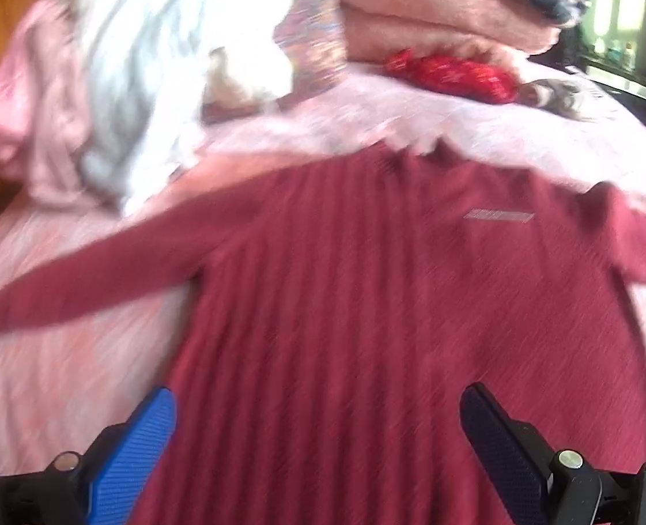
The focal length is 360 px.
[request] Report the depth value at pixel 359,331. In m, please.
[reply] 0.306 meters
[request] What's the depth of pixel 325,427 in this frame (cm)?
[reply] 25.1 centimeters
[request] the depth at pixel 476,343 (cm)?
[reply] 28.9 centimeters
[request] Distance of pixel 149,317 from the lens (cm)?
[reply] 34.5 centimeters
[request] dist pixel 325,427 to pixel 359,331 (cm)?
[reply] 9.0 centimeters
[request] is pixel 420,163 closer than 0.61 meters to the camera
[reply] Yes
